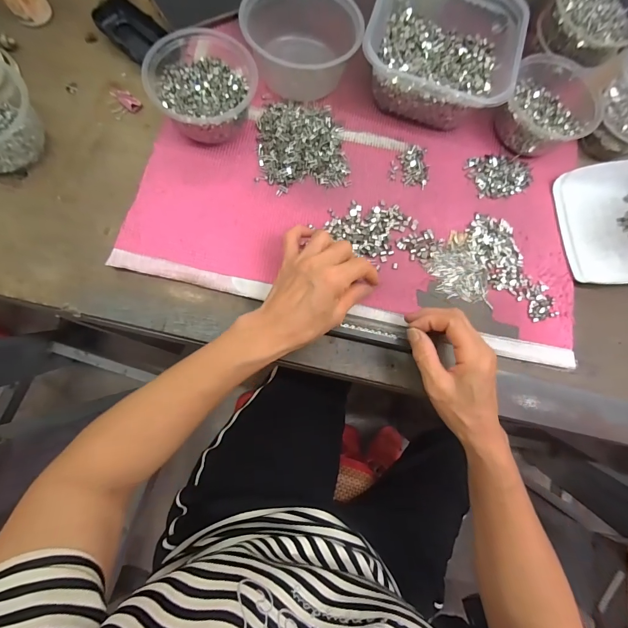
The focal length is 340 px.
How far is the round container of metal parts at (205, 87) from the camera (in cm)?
38.7
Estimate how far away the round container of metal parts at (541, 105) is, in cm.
42.4
